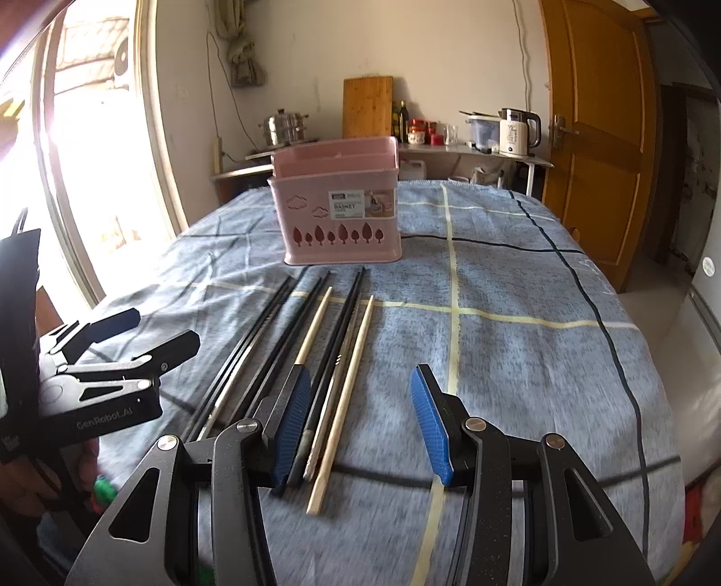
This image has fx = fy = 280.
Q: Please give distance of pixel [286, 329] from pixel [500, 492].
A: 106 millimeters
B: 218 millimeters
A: B
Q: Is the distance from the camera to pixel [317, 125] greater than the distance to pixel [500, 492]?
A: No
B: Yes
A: B
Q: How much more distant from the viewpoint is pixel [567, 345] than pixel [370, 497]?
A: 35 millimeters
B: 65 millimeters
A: B
